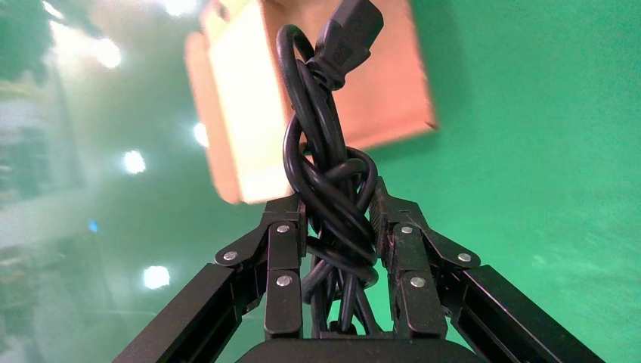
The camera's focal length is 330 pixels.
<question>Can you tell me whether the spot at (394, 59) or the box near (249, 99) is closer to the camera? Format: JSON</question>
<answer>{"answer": "spot at (394, 59)"}</answer>
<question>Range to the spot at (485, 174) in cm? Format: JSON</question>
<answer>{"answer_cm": 38.2}</answer>
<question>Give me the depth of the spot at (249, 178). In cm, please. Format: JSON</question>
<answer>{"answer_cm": 55.4}</answer>
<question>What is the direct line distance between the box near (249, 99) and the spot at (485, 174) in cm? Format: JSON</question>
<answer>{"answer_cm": 36.8}</answer>
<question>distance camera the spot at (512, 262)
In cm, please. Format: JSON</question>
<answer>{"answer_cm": 38.3}</answer>
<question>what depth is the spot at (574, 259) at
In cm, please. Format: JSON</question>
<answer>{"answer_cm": 35.5}</answer>
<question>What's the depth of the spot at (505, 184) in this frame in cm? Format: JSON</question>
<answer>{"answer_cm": 37.4}</answer>
